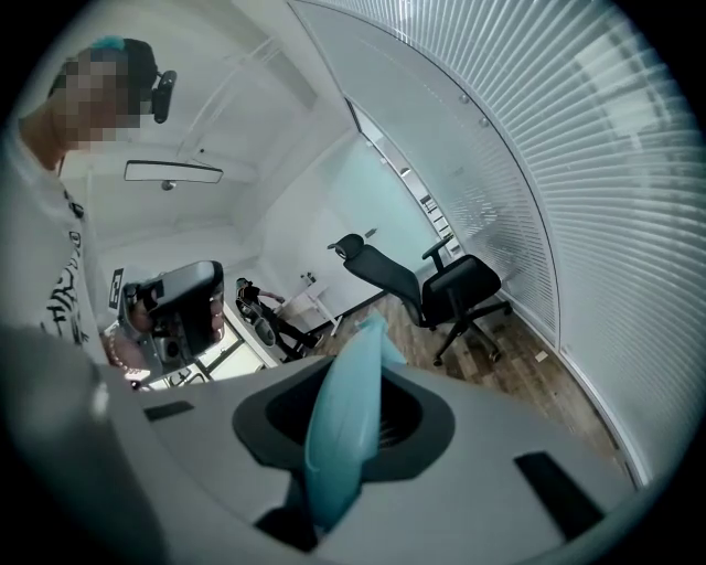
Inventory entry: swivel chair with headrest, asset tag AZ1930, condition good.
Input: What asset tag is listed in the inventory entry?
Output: AZ1930
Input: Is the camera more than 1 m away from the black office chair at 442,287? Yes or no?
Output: No.
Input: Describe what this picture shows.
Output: A fisheye view of a bright office shows a teal gripper finger in front, a person in a white top and cap holding a dark device, an empty black office chair on a wood-look floor, and a seated person in the background.
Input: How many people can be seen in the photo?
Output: Two people can be seen.
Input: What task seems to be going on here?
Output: Holding or handling a dark device
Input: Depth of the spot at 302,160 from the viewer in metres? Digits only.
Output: 2.48
